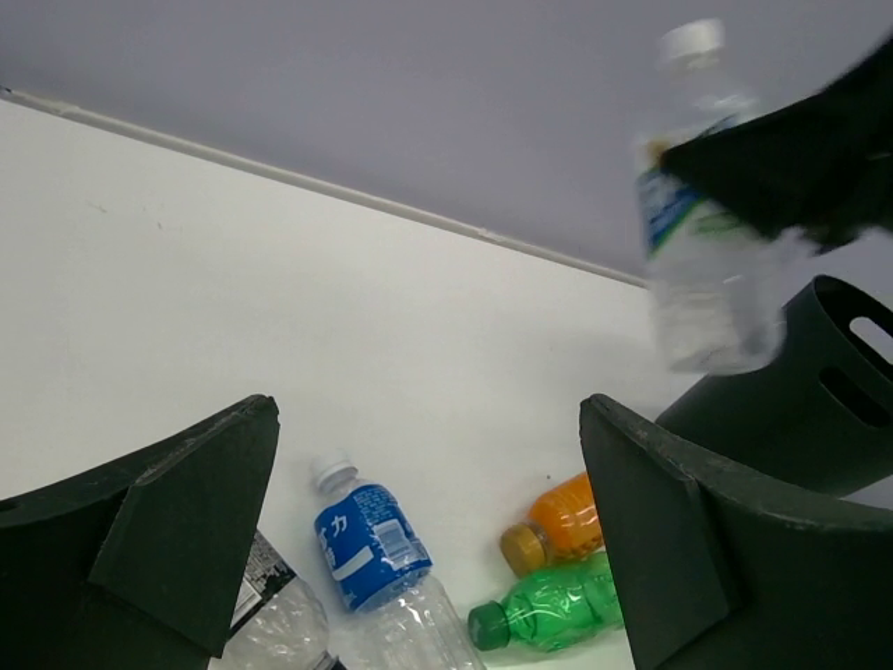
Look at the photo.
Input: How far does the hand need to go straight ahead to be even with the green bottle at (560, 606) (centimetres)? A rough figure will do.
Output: 2 cm
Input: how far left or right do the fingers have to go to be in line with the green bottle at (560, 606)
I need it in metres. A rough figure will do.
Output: 0.09 m right
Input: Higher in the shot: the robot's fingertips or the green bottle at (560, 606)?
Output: the robot's fingertips
